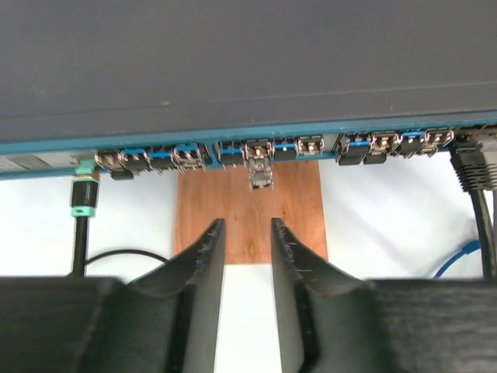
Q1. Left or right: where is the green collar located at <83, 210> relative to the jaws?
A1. left

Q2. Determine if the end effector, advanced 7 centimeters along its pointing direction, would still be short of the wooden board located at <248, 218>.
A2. yes

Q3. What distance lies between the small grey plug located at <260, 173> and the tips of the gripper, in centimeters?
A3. 3.5 centimeters

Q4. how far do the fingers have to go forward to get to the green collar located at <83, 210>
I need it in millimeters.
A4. 17 millimeters

